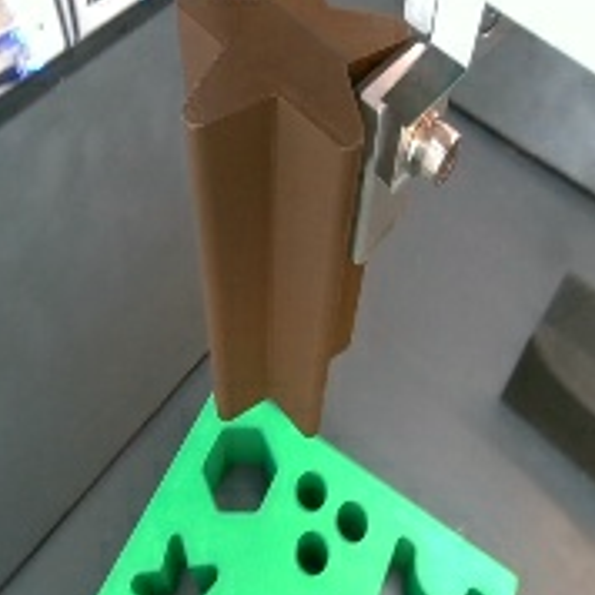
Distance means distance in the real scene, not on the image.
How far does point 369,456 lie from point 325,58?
34.9 cm

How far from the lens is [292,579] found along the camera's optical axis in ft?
1.121

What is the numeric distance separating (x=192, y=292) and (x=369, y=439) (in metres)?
0.179

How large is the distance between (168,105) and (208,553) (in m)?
0.273

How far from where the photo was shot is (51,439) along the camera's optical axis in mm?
395

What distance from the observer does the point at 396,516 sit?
1.184 ft

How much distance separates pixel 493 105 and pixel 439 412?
30.2cm

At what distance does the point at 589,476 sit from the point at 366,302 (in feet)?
0.696

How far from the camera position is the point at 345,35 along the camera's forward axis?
122 millimetres

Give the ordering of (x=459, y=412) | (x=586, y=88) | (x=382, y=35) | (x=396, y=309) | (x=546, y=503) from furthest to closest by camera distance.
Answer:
(x=586, y=88)
(x=396, y=309)
(x=459, y=412)
(x=546, y=503)
(x=382, y=35)

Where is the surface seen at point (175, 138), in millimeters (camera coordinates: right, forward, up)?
(-105, 446, 103)

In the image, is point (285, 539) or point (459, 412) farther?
point (459, 412)

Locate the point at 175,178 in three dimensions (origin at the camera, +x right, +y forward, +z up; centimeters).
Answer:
(-10.6, 44.7, 7.7)

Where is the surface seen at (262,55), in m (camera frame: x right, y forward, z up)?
(-0.008, 0.117, 0.041)

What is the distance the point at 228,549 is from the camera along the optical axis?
34.9 cm

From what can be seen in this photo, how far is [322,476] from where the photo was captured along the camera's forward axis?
374mm

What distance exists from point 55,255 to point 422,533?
0.307m

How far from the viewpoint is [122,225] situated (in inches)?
16.62

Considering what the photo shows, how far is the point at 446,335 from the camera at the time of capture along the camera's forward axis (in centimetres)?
48.8

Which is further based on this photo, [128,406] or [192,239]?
[192,239]

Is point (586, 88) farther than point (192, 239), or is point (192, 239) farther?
point (586, 88)

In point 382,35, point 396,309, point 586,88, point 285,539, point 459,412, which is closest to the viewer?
point 382,35

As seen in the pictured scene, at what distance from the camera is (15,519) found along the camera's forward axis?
0.382 meters
